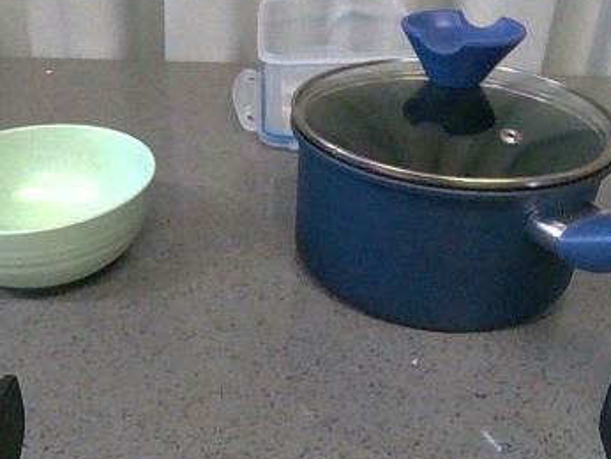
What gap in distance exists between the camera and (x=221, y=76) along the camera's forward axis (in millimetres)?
717

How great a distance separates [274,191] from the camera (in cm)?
50.0

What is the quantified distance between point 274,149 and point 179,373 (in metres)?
0.27

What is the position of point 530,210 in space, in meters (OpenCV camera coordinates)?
(0.101, -0.008, 0.328)

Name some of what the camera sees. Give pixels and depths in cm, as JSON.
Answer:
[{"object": "navy pot", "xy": [454, 210], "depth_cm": 32.5}, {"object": "green bowl", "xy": [32, 203], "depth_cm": 43.3}]

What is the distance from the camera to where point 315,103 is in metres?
0.40

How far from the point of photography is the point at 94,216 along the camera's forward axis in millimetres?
344

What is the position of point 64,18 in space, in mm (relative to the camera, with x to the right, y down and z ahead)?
(-258, -226, 733)

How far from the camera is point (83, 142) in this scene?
43.8 centimetres

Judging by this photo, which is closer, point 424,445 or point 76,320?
point 424,445

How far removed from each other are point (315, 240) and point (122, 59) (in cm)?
46.4

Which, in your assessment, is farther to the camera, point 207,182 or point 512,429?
point 207,182

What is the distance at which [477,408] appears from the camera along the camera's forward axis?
1.060ft

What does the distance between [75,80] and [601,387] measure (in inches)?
22.00

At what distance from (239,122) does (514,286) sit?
12.77 inches

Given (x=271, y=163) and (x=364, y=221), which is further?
(x=271, y=163)

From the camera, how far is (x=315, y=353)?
35.0 centimetres

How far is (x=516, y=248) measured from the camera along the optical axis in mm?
340
